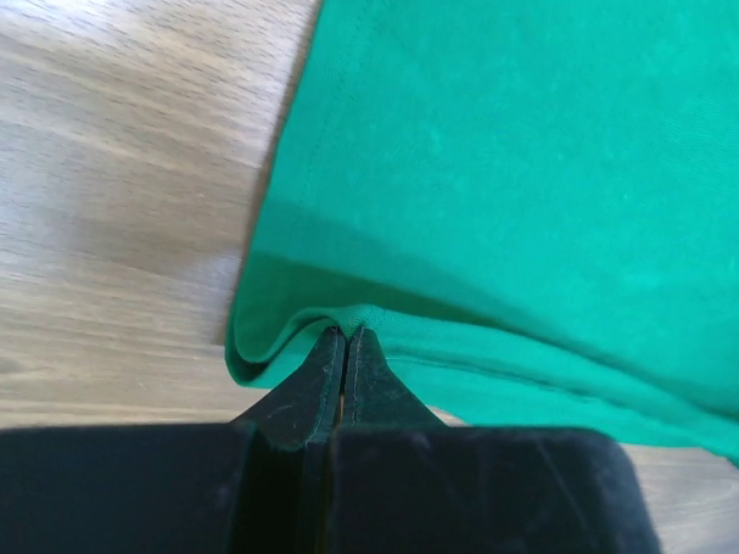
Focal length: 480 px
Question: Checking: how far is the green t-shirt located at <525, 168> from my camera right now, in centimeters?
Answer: 21.5 cm.

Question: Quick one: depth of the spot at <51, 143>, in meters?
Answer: 0.140 m.

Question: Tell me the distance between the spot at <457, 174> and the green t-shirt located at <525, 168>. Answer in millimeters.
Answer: 36 mm.

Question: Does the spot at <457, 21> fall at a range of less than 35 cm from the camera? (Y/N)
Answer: Y.

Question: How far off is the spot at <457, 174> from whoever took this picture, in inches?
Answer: 8.0 in.

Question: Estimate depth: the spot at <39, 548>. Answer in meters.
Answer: 0.029 m.

